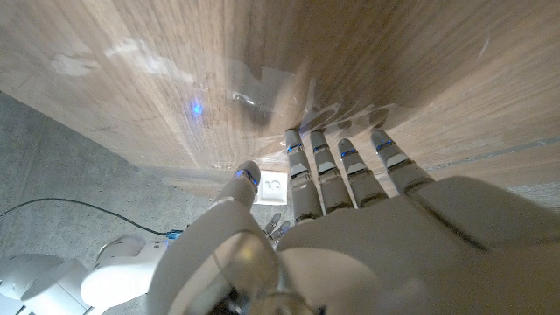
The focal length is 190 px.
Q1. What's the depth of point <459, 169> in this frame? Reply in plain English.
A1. The distance from the camera to point <459, 169> is 0.277 meters.

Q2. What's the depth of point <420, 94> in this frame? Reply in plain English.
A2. The distance from the camera to point <420, 94> is 0.126 meters.

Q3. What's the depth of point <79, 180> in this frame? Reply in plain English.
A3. The distance from the camera to point <79, 180> is 0.884 meters.

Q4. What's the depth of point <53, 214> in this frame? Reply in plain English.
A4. The distance from the camera to point <53, 214> is 0.830 meters.

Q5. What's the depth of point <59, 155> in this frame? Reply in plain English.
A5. The distance from the camera to point <59, 155> is 0.899 meters.

